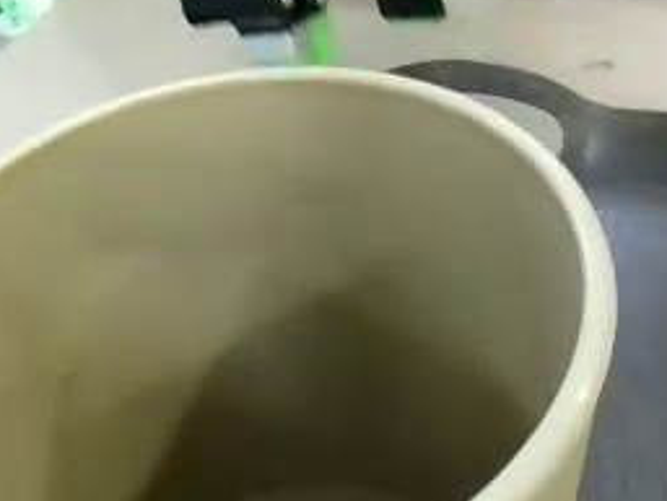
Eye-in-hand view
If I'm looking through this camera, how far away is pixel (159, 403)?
Pixel (159, 403) sits 13.7 centimeters from the camera.
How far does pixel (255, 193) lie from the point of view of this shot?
Relative to the camera, pixel (255, 193) sits at a depth of 12.4 centimeters.
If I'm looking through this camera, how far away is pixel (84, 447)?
The z-distance from the camera to pixel (84, 447) is 13.0 centimeters.
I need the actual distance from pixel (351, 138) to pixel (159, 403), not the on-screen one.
Straight-line distance, pixel (351, 138) to pixel (159, 403): 5.0 centimeters.
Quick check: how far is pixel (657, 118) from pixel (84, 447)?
The distance of pixel (657, 118) from pixel (84, 447) is about 28.8 centimeters.
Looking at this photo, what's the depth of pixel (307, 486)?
Looking through the camera, pixel (307, 486) is about 15.1 centimeters away.
